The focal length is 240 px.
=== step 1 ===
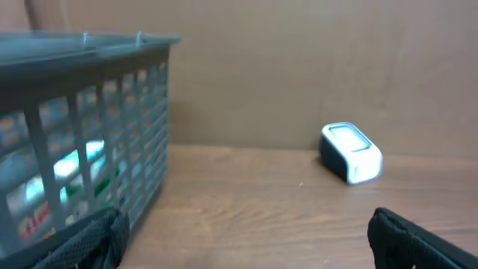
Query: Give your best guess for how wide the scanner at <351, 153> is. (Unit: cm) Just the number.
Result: 10.5
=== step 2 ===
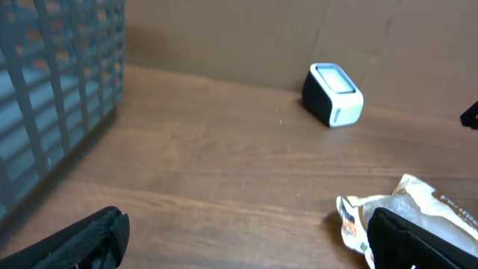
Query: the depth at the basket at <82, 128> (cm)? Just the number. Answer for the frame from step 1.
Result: 21.1
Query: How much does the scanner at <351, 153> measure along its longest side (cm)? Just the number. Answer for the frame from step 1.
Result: 15.1
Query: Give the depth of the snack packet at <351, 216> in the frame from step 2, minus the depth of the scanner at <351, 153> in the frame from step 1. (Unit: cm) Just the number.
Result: -23.0
